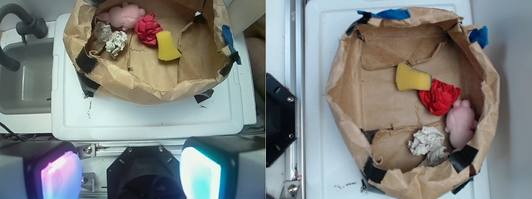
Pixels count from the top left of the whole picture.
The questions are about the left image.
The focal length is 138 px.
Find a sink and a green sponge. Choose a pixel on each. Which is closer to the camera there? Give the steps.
Sink: at (25, 78), depth: about 39.5 cm
Green sponge: at (168, 46), depth: about 25.8 cm
Comparison: 25.8 < 39.5
Closer: green sponge
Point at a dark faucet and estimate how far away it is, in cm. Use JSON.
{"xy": [23, 27], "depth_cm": 29.5}
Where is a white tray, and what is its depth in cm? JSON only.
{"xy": [145, 120], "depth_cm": 28.9}
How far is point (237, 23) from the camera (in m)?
0.273
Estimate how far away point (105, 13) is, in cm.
27.0
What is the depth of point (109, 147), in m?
0.288
